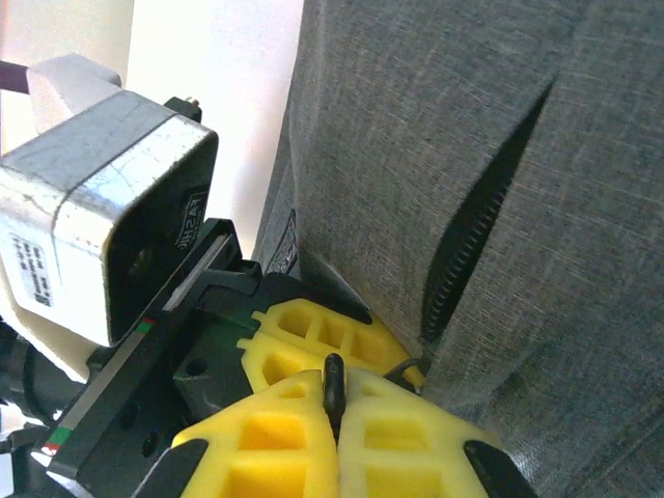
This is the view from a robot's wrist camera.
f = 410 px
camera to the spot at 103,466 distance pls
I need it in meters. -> 0.096
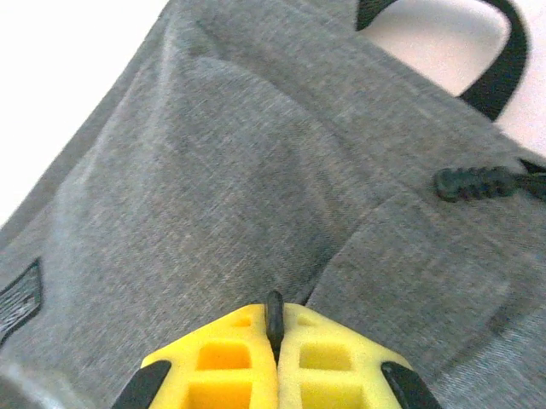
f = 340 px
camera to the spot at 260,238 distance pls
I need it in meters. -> 0.151
